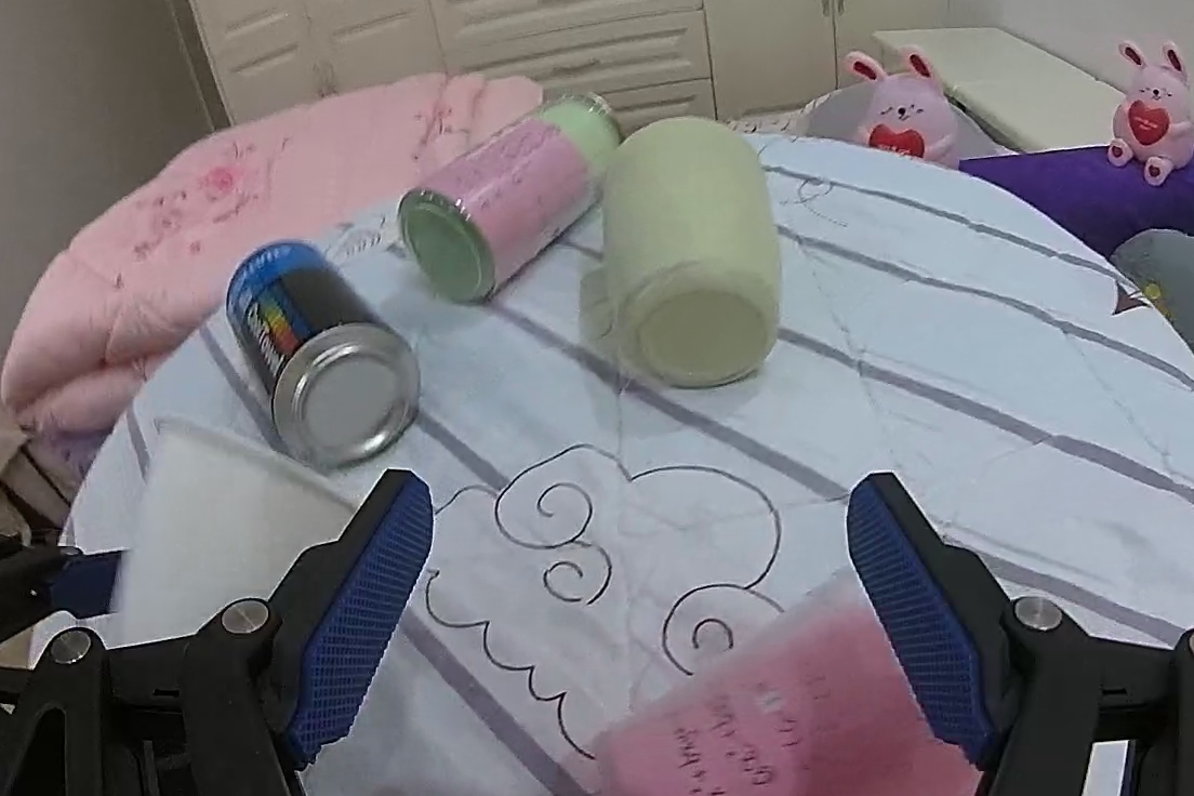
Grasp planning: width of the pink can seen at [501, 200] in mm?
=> ~63mm
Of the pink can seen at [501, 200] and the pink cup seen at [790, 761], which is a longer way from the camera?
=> the pink can
